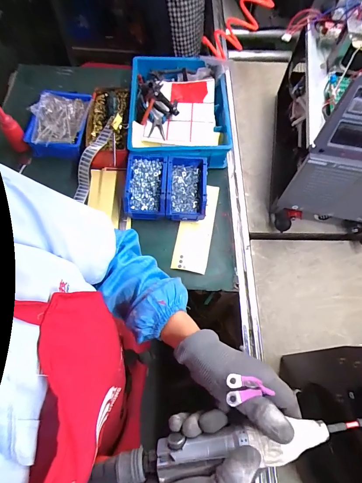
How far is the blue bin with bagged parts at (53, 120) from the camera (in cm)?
81.3
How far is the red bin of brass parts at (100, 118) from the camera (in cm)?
81.6
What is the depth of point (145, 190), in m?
0.71
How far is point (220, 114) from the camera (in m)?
0.78
